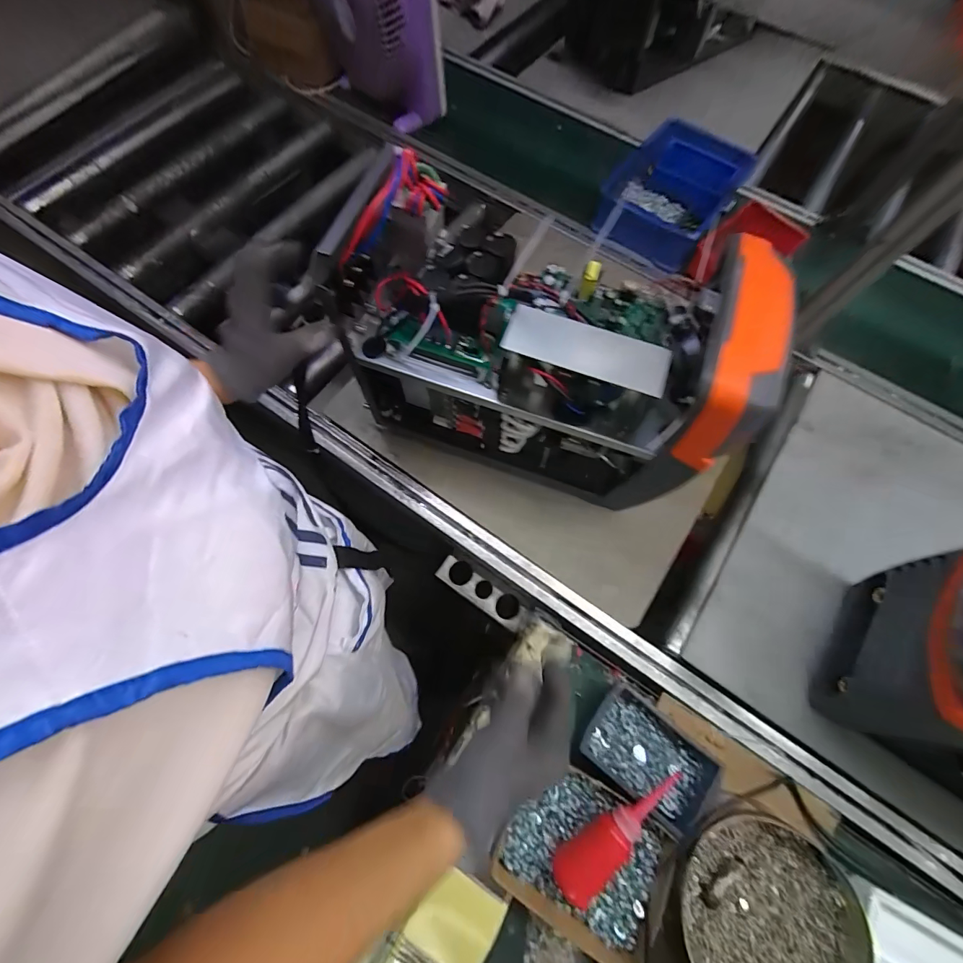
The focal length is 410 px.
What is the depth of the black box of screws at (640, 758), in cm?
48.5
